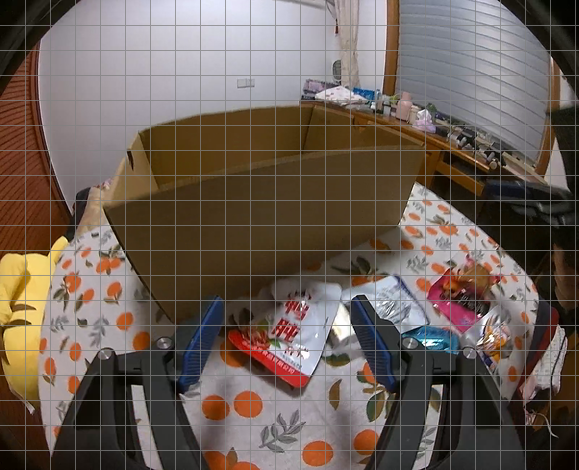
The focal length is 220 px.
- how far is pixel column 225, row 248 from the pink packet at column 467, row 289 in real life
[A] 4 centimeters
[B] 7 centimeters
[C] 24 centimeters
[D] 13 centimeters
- [C]
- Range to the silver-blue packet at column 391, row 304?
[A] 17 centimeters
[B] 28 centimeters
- [A]
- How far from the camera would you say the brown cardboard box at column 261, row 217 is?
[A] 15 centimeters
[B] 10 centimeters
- [A]
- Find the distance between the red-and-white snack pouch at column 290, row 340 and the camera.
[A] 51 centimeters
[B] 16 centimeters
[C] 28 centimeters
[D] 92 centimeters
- [B]
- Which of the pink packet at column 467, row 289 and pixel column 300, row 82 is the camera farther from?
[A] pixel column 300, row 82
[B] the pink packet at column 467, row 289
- [A]
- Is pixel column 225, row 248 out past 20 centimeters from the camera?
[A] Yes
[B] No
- [B]
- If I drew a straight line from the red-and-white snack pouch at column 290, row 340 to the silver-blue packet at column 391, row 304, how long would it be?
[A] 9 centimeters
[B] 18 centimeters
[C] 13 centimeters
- [A]
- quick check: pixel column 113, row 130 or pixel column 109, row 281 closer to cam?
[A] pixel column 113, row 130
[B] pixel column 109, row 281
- [B]
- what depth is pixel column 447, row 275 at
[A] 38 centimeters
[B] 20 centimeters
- [B]
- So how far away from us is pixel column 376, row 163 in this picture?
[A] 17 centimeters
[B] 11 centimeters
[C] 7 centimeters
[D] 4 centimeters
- [A]
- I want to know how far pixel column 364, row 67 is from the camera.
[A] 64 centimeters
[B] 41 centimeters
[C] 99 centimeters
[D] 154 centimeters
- [D]
